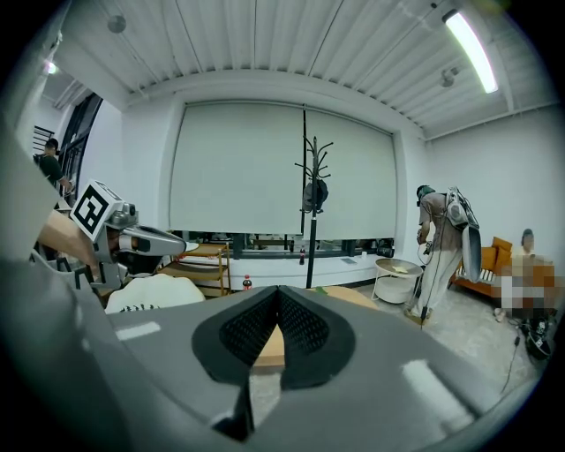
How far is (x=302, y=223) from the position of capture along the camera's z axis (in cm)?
166.4

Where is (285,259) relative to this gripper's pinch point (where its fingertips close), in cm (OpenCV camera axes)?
(8.6, 47.4, 164.7)

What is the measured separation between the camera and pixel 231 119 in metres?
1.461

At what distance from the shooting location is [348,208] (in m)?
1.719

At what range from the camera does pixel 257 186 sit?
5.139 feet

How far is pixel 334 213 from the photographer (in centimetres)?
169.6

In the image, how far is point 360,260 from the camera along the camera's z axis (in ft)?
5.508

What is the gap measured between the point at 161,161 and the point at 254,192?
1.220 meters

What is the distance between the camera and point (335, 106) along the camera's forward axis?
150.4 centimetres

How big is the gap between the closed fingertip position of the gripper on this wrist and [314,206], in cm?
109.6

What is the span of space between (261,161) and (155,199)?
4.435 ft

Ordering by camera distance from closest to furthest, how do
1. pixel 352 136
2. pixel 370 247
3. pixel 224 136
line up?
pixel 224 136 < pixel 352 136 < pixel 370 247

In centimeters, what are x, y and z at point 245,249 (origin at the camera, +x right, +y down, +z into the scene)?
(-48.3, 42.1, 185.2)

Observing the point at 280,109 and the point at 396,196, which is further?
the point at 396,196

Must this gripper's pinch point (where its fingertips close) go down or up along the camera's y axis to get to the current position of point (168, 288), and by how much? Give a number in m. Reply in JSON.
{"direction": "down", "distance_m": 0.500}

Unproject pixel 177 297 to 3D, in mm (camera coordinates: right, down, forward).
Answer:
(-782, 589, 787)

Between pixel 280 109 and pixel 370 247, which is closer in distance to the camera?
pixel 280 109

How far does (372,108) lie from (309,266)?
7.668 ft

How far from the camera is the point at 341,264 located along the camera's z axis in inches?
63.27

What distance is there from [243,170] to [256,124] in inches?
25.73

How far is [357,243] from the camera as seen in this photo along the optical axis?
213.0 centimetres

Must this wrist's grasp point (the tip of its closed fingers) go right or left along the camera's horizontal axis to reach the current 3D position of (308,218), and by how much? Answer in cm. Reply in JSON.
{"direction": "right", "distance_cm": 37.2}

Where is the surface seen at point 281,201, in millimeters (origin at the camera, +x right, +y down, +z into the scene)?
(18, -222, 1614)

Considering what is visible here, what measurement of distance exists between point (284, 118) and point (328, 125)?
642 millimetres

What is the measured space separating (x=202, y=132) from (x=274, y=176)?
1.137 meters

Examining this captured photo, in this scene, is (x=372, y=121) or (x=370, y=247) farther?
(x=370, y=247)

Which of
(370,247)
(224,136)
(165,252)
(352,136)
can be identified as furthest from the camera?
(370,247)
